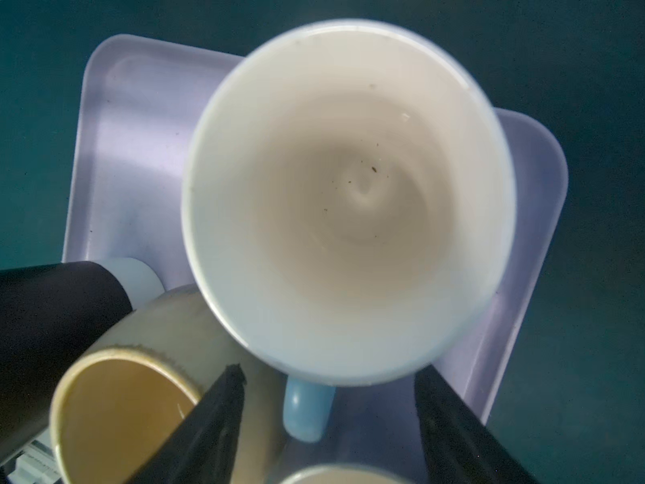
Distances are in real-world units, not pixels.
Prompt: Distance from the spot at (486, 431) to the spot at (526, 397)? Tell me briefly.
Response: About 5.3 inches apart.

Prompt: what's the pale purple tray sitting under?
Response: It's under the mugs.

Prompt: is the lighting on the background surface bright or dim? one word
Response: Dim

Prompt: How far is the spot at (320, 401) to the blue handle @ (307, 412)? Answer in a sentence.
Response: I get 0.2 inches.

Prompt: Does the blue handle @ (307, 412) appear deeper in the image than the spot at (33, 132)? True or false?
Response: false

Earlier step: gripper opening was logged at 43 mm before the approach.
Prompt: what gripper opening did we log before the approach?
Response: The gripper opening was logged at 43 mm.

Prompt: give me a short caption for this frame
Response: Gripper camera looking down over mugs on a lavender tray.

